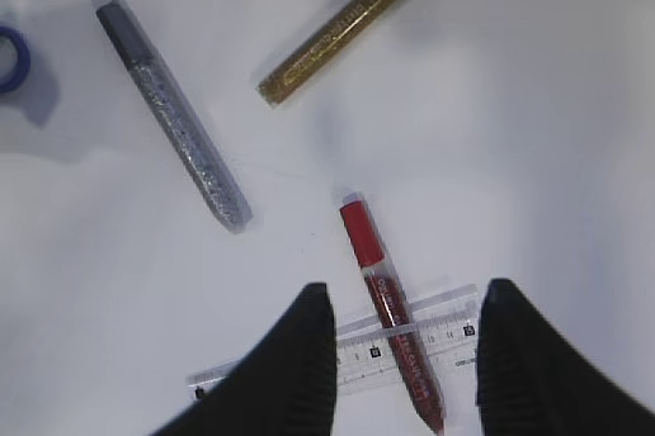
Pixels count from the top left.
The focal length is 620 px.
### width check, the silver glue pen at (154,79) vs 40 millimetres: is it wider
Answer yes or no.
No.

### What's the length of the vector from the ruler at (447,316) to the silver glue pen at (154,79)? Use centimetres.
19.2 centimetres.

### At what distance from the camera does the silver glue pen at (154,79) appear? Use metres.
0.315 metres.

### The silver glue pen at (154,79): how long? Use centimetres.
13.2 centimetres.

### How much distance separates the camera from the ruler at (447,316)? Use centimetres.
32.3 centimetres.

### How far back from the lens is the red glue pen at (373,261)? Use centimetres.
31.9 centimetres.

